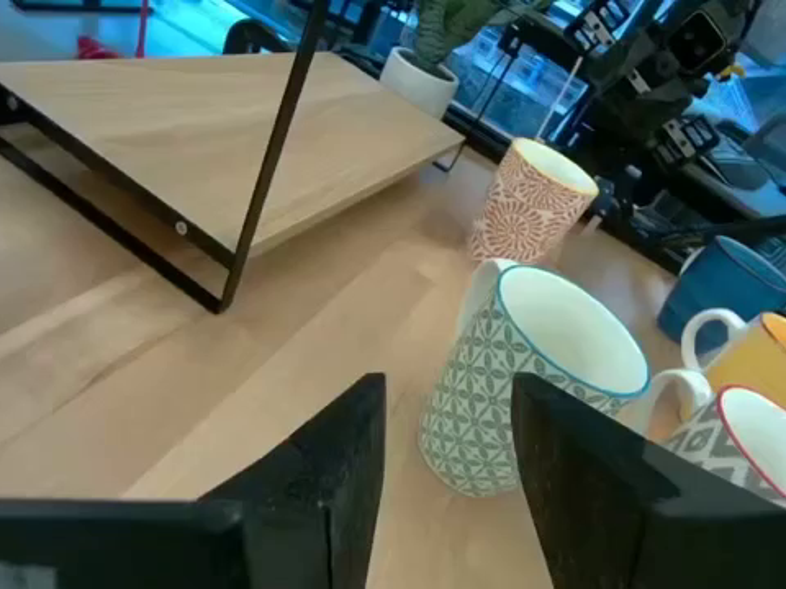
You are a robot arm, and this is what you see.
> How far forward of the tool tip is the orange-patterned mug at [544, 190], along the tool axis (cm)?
34
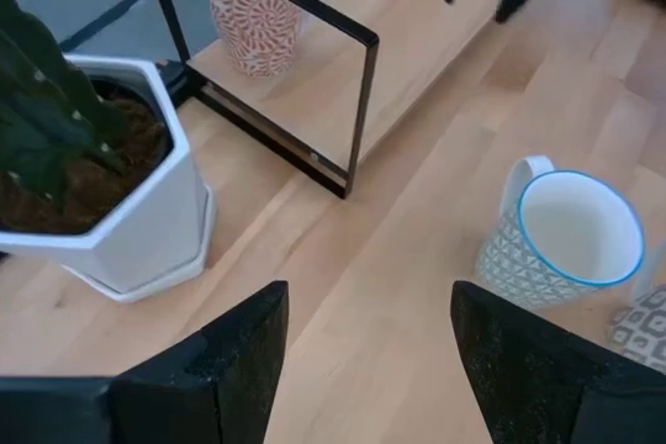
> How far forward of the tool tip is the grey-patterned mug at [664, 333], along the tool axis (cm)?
14
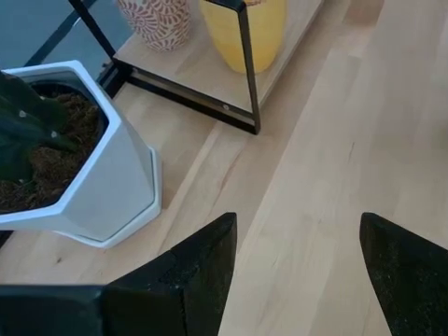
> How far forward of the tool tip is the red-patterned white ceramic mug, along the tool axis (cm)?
27
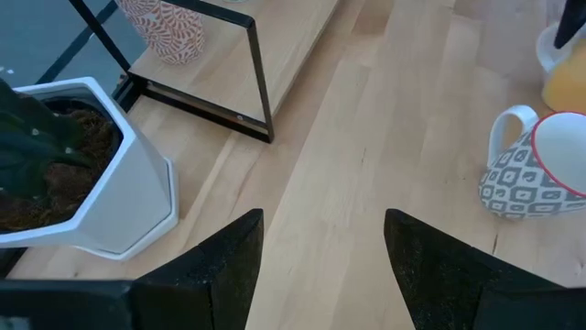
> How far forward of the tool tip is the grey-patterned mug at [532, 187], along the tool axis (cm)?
15
